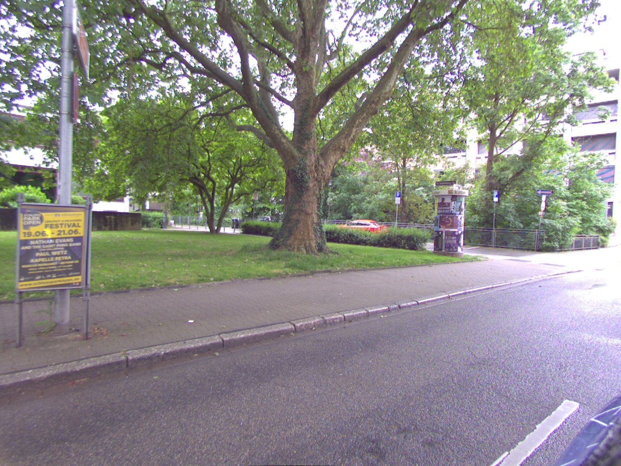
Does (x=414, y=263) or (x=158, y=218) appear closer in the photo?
(x=414, y=263)

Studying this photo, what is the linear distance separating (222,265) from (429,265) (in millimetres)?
7275

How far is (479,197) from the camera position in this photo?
1035 inches

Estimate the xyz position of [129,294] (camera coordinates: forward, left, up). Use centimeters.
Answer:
(661, 318, -103)

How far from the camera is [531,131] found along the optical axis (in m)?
24.8

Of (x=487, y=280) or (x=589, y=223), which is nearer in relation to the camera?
(x=487, y=280)

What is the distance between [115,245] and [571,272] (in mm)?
16585

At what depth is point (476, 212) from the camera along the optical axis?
87.5ft

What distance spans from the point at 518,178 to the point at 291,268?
2127 centimetres

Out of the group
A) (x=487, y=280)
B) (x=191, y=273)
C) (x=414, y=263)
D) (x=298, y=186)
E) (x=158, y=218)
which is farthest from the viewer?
(x=158, y=218)

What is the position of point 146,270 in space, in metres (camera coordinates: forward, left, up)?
(8.32, 3.61, -0.79)

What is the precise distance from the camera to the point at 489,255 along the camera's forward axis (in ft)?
60.1

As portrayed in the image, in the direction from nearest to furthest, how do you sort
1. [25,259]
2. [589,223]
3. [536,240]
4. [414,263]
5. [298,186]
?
[25,259] < [298,186] < [414,263] < [536,240] < [589,223]

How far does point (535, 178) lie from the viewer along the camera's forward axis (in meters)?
24.7

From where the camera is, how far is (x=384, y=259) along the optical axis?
502 inches

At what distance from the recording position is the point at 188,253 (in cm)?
1162

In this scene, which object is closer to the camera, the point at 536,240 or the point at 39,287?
the point at 39,287

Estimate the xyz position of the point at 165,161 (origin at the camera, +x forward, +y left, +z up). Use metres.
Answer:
(17.89, 6.87, 3.24)

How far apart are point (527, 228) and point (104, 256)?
2421cm

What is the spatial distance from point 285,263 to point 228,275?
216 cm

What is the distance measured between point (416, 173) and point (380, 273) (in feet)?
79.9

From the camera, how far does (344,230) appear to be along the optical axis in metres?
23.8

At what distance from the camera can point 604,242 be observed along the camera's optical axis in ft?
96.8
